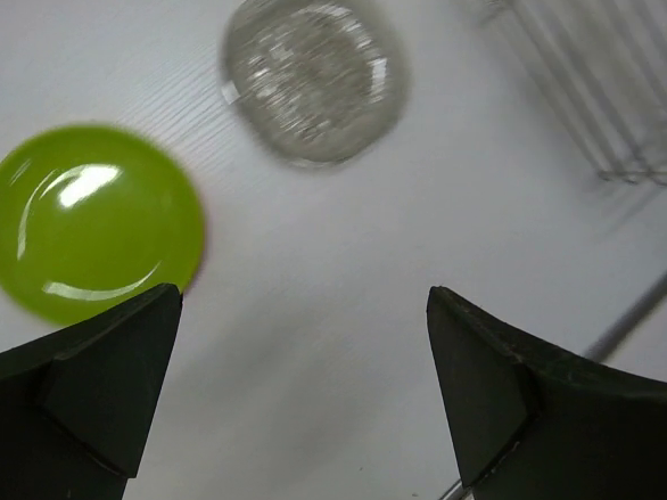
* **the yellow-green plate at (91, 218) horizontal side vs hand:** left
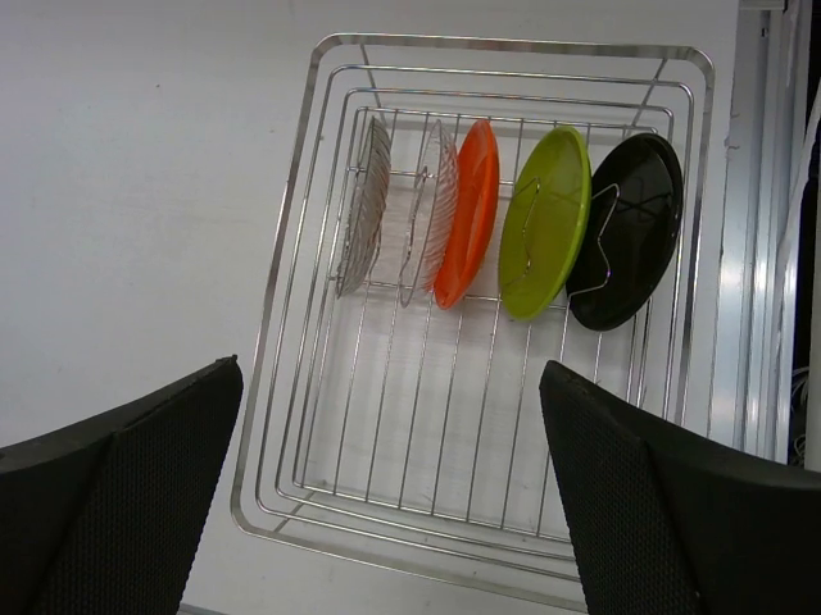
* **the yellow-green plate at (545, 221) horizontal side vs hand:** right
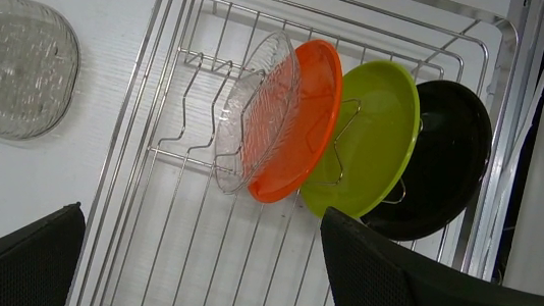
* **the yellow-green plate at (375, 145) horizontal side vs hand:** right
